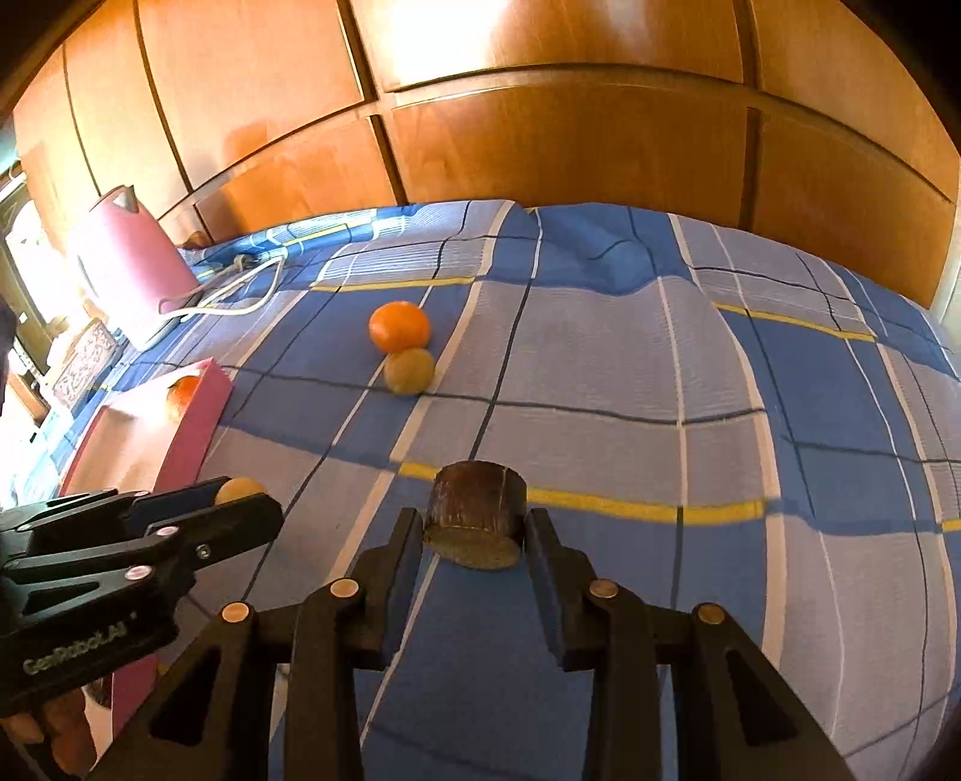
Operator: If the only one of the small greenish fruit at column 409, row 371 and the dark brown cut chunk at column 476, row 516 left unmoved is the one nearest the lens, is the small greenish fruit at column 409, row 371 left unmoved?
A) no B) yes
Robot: A)
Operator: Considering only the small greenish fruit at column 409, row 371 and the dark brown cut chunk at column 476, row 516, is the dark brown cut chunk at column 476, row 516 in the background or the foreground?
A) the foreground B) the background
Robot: A)
